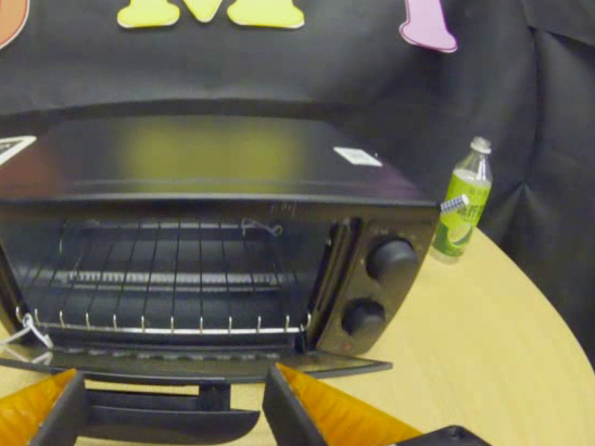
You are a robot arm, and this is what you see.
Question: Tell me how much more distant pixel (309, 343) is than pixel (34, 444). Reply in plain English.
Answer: About 21.7 centimetres.

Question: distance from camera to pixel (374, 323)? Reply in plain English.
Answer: 25.9 centimetres, roughly.

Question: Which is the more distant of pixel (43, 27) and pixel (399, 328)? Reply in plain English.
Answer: Pixel (43, 27) is further.

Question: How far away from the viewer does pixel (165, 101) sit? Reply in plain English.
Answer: 54.4 centimetres, roughly.

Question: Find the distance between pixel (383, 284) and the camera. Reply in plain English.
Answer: Depth: 25.0 centimetres.

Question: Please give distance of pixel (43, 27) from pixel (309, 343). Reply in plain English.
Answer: Estimated: 68.4 centimetres.

